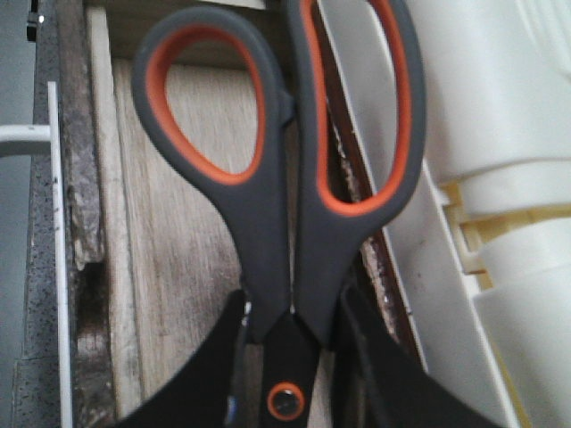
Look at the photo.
The distance from the pale-floored dark wooden drawer at (169, 267) to point (467, 283) is 13.3 centimetres.
Of the pale-floored dark wooden drawer at (169, 267) and point (318, 251), the lower depth value goes to point (318, 251).
The z-distance from the camera to point (120, 308) is 15.4 centimetres.
Point (82, 124) and point (120, 308) are 6.4 centimetres apart.
The vector from point (318, 251) to point (295, 222) has a length of 1.1 centimetres.
Between point (151, 323) and point (324, 186), the nearer to the camera turns out to be point (324, 186).
The direct distance between point (151, 323) and point (324, 186) works out to 12.1 centimetres.
The estimated depth of point (295, 222) from the camera is 11.8 centimetres.
